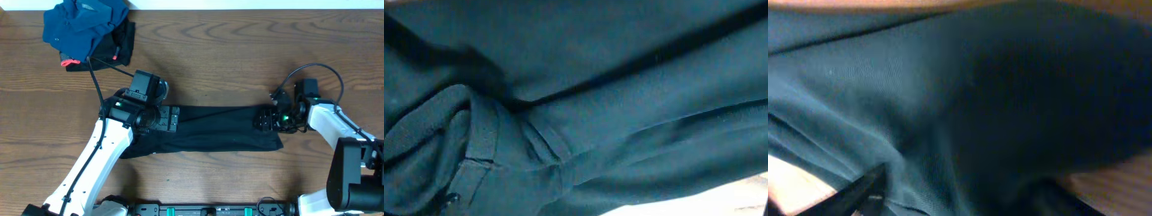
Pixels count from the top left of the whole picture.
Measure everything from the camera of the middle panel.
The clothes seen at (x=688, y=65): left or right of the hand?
right
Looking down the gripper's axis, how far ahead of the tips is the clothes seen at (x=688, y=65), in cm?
13.6 cm
